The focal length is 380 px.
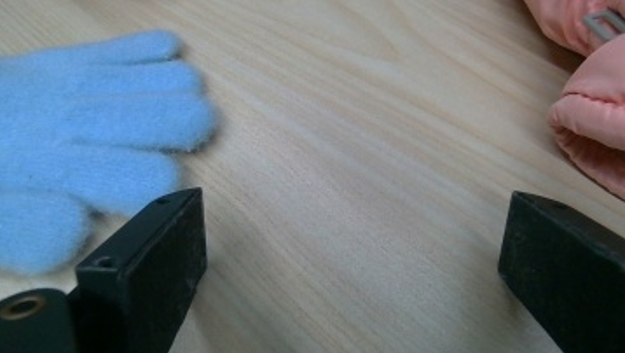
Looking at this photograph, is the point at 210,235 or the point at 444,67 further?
the point at 444,67

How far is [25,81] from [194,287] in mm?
90

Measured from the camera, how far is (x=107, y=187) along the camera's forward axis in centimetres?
10.5

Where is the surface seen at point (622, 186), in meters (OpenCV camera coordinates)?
(0.091, 0.003, 0.109)

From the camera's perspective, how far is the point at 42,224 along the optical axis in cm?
9.9

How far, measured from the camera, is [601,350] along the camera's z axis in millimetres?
60

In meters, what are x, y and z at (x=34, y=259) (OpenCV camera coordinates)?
(-0.071, 0.021, 0.096)

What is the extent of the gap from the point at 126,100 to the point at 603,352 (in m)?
0.131

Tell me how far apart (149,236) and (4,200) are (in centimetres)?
6.5

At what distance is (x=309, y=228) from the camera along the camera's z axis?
0.352 ft

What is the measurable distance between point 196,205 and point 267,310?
34mm

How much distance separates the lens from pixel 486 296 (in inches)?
3.84

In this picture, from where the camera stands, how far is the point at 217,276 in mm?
101

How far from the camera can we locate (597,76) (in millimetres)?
97

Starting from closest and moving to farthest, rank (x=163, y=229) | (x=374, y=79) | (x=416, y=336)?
(x=163, y=229) → (x=416, y=336) → (x=374, y=79)

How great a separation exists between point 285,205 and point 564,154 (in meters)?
0.090

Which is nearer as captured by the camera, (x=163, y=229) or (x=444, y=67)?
(x=163, y=229)

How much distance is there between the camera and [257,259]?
103 mm

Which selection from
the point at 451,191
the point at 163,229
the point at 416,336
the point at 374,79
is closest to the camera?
the point at 163,229

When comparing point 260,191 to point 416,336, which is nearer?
point 416,336

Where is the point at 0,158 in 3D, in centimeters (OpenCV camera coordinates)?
(-8.9, -0.5, 10.8)

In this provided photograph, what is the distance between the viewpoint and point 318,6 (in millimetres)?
156

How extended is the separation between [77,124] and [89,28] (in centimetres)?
5.8
